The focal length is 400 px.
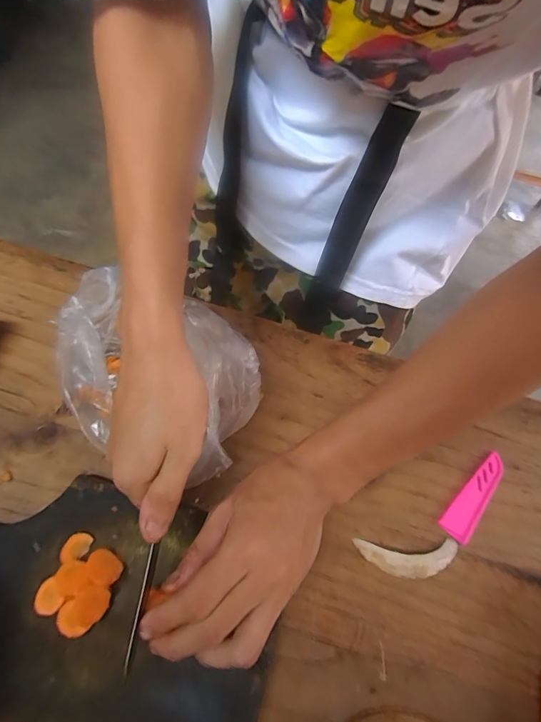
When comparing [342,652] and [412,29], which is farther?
[342,652]

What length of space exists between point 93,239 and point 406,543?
1660 mm

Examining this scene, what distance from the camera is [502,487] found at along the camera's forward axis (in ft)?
1.15

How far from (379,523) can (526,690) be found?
0.14m

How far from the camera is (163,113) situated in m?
0.25

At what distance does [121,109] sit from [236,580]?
0.30 m

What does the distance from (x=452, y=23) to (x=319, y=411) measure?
0.28m

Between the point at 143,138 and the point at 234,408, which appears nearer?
the point at 143,138

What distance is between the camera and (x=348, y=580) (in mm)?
305

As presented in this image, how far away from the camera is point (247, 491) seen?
0.28 metres

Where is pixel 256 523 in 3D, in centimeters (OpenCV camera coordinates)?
(-0.8, 10.0, 25.1)

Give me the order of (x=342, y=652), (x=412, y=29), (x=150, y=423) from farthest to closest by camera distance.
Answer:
(x=342, y=652) → (x=150, y=423) → (x=412, y=29)

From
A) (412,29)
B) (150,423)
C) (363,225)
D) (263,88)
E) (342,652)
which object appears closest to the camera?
(412,29)

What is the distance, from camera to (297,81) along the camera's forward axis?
0.31 m

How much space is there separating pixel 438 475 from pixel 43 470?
332 millimetres

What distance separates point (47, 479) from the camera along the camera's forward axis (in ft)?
1.05

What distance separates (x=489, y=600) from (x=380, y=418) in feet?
0.58

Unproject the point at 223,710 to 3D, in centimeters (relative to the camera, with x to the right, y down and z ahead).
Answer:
(-2.8, 21.4, 25.2)

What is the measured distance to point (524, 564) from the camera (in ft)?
1.06

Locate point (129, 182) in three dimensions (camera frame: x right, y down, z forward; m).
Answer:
(-0.089, -0.114, 0.251)

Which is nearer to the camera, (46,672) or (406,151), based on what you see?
(46,672)

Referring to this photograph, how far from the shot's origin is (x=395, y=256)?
1.362ft

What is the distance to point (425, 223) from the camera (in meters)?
0.40
